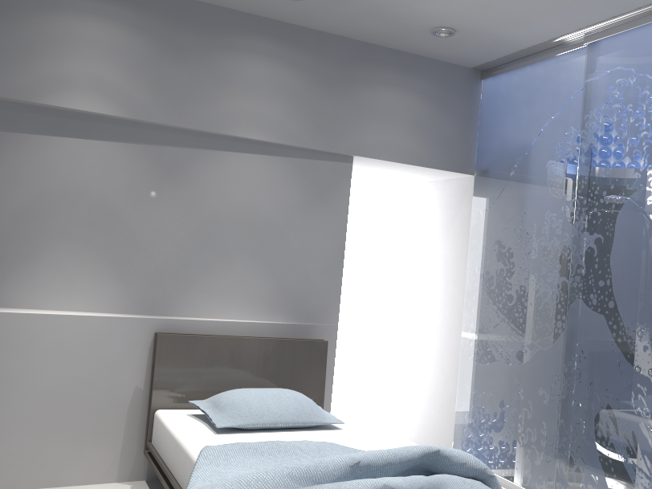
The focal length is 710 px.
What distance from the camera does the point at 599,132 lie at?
12.8ft

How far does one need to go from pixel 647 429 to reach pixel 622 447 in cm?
19

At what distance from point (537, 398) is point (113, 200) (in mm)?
2711

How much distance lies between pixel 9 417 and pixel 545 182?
3.26 m

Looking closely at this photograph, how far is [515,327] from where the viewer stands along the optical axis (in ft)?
14.6

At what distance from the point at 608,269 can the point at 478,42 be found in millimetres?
1629

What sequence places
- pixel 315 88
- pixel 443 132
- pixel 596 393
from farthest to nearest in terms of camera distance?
pixel 443 132, pixel 315 88, pixel 596 393

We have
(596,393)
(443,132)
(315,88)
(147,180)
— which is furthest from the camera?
(443,132)

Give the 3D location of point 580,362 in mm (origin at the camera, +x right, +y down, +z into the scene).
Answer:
(1385, 643, 3895)

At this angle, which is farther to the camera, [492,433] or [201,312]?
[492,433]

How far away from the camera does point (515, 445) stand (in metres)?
4.35

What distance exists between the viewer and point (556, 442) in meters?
4.00

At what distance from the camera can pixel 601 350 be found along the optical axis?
376cm

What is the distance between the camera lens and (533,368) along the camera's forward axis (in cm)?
426

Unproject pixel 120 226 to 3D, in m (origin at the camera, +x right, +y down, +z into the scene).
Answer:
(-1.17, -0.11, 4.04)

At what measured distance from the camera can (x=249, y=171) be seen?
4.34 m

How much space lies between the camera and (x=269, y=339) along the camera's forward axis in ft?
13.7

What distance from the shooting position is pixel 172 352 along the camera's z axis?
3.94 meters

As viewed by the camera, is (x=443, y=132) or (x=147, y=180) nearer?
(x=147, y=180)

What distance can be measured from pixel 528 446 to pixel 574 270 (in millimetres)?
1095

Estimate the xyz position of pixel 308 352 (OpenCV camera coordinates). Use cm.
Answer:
(-10, 65, 427)

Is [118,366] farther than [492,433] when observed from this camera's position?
No

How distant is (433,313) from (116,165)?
8.45 feet
